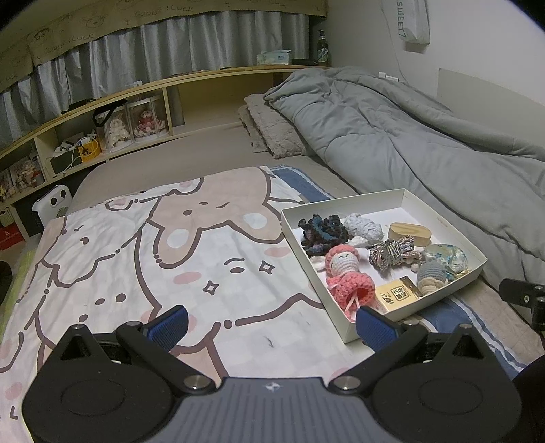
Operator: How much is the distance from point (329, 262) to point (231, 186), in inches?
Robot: about 14.9 inches
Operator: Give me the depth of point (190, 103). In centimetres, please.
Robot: about 118.8 centimetres
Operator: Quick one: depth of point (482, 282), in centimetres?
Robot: about 36.6 centimetres
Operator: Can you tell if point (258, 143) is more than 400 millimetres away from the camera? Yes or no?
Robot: yes
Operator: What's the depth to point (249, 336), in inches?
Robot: about 12.8 inches
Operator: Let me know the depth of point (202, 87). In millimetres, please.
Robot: about 1151 millimetres
